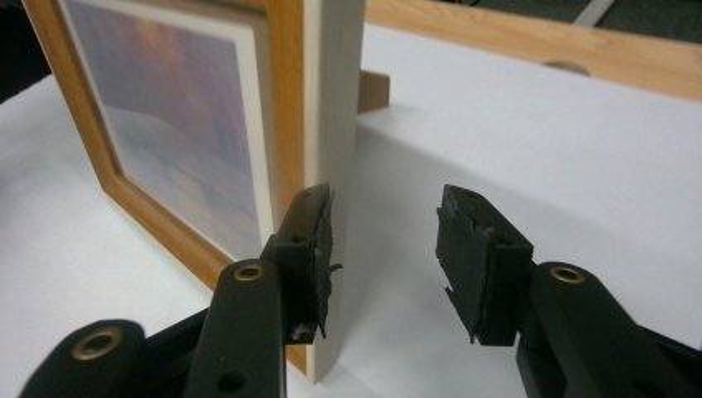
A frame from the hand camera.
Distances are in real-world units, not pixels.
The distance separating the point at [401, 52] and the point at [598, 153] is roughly twenty centimetres.
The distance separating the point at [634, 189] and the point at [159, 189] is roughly thirty-one centimetres.
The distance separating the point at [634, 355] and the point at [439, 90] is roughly twenty-nine centimetres.
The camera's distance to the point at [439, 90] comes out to thirty-two centimetres.
